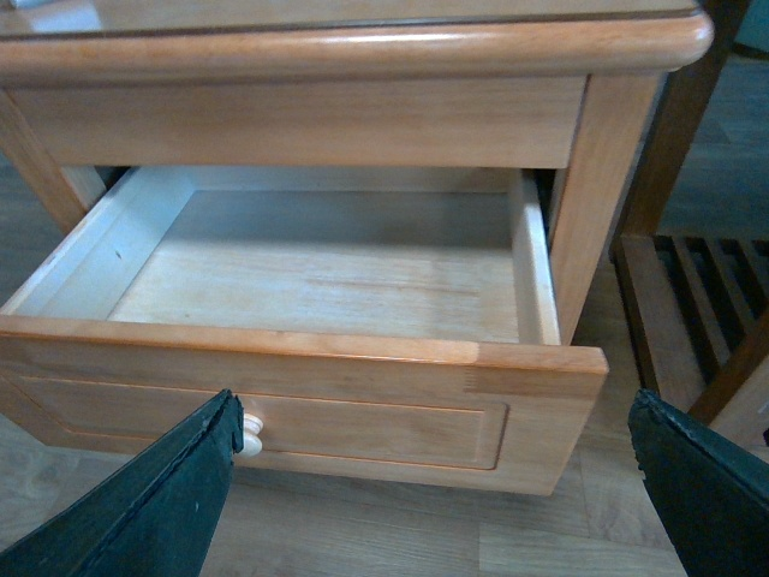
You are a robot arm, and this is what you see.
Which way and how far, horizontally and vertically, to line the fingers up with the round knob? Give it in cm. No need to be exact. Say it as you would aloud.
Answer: nine centimetres to the left; thirteen centimetres down
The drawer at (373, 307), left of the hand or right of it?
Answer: left
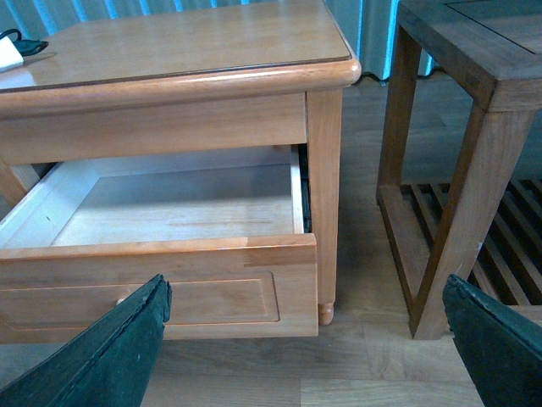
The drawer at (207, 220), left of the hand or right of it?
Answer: left
